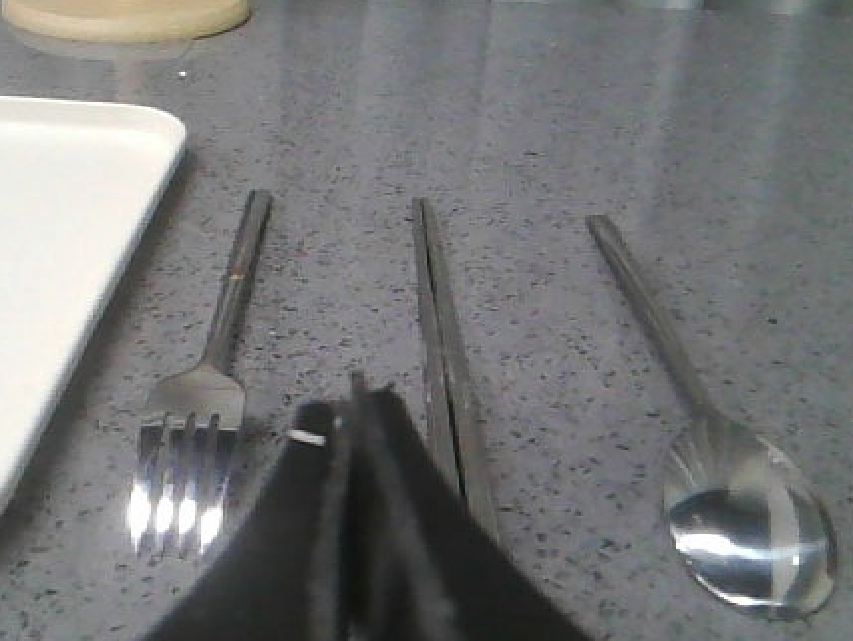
Q1. Shifting my gaze from the four-tined metal fork near x=205, y=397 to the oval-bowled metal spoon near x=718, y=438 in this shot, do my eyes move right or left?
A1. Right

Q2. After mirroring the image left-to-right, would the oval-bowled metal spoon near x=718, y=438 sit to the left or right of the four-tined metal fork near x=205, y=397?
A2. Left

